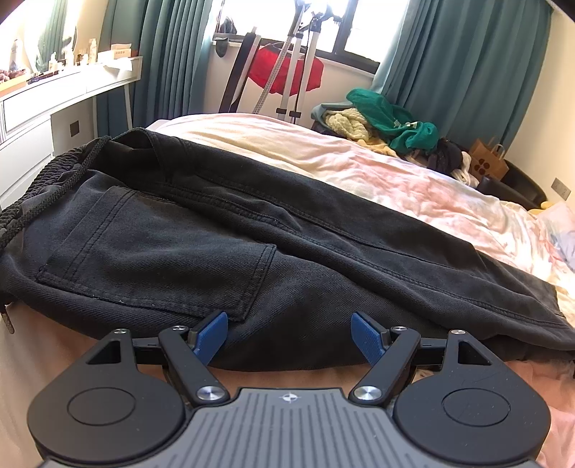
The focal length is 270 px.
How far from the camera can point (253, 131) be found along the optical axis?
1.660 ft

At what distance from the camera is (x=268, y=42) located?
136.0 centimetres

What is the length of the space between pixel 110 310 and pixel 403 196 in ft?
1.779

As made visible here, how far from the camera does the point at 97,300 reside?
0.139 metres

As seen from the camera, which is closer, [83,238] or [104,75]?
[83,238]

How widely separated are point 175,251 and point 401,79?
70.16 inches

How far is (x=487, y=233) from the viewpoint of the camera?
54.5 cm

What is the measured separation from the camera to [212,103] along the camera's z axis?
154.1cm

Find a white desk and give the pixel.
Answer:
(53, 104)

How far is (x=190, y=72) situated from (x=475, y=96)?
1.963 meters

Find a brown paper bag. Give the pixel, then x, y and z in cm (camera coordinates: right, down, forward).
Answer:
(488,161), at (137.8, -62.9, 142.0)

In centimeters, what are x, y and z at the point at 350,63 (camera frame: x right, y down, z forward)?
(39.9, -125.1, 143.5)

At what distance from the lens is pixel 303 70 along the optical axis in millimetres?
960

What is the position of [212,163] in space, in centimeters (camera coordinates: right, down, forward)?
(-8.7, -9.8, 27.9)

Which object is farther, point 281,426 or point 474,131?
point 474,131

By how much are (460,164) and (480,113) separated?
28.39 inches

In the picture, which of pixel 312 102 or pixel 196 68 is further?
pixel 312 102

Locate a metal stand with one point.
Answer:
[290, 75]

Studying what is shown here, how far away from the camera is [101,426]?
0.040 metres

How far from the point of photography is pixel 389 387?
0.206 ft
